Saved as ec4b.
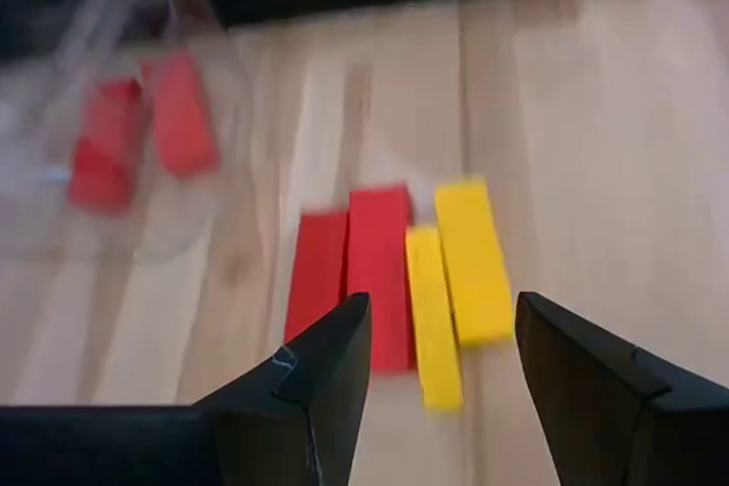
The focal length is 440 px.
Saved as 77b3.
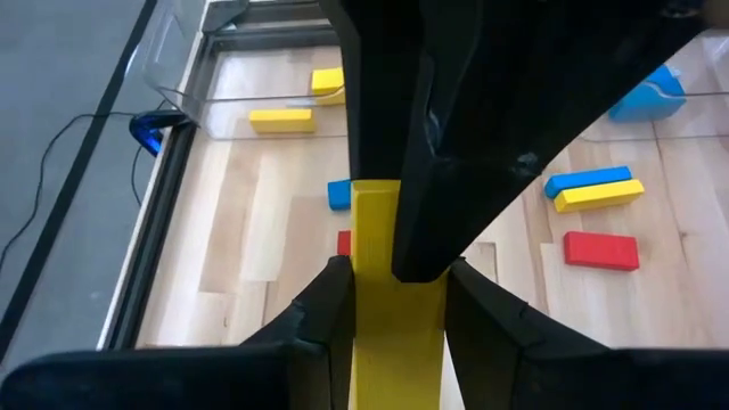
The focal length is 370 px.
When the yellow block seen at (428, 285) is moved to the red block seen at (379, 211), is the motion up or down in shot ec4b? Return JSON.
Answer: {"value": "up"}
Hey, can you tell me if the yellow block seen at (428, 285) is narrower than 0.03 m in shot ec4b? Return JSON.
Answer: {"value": true}
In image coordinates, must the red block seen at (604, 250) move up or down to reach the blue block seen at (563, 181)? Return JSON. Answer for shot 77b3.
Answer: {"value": "up"}
